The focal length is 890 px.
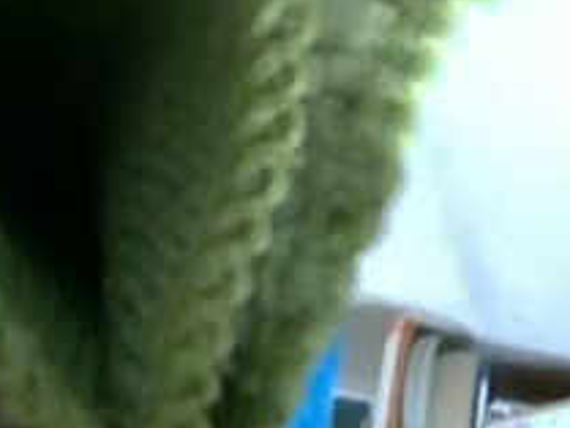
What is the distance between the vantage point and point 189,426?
0.210ft

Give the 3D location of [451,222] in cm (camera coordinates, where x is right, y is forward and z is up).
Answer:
(16.8, 97.4, -0.8)

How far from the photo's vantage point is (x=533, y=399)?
172.4 cm

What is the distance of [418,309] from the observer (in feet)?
4.55

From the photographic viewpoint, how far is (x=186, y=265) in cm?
6.7

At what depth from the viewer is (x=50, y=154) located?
0.286ft

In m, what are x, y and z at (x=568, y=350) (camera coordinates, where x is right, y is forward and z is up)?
(0.418, 1.434, -0.206)

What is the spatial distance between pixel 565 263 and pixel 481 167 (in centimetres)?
26.4

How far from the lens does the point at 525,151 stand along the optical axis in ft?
2.53

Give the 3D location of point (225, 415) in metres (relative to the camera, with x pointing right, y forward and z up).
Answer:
(-0.005, 0.066, -0.015)

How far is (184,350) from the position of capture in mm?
64

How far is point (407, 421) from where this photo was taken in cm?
141.8

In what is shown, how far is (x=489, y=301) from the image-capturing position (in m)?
1.25
